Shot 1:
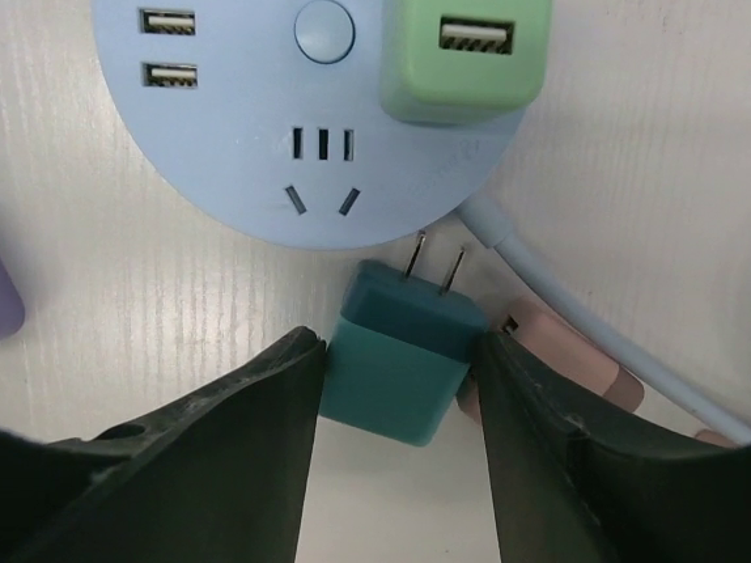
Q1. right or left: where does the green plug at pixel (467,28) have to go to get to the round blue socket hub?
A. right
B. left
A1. B

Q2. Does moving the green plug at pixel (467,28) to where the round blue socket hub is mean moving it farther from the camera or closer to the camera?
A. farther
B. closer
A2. A

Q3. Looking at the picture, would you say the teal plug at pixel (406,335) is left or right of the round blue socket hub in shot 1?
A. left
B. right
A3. B

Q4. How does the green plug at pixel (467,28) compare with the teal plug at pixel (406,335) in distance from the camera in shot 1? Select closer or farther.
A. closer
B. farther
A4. A

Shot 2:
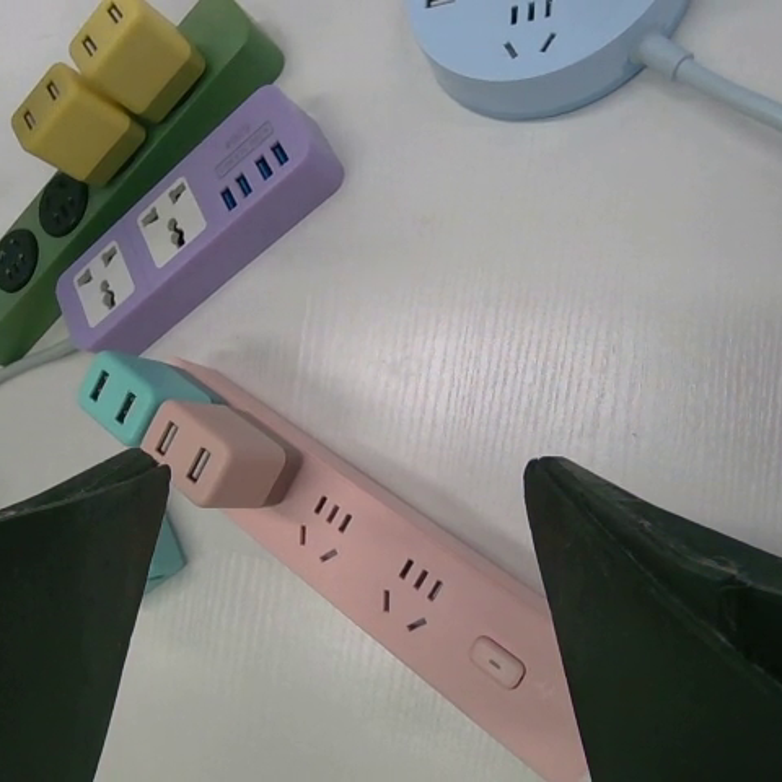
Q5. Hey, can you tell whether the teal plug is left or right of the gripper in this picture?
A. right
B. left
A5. B

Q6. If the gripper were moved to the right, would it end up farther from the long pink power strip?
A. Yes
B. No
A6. B

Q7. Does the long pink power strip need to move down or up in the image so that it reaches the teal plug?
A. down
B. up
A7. B

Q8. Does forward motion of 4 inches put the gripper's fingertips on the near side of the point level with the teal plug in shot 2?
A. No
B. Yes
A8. A

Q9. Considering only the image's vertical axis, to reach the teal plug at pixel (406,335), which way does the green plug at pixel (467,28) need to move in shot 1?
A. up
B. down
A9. B

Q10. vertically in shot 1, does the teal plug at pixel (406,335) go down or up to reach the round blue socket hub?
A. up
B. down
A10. A

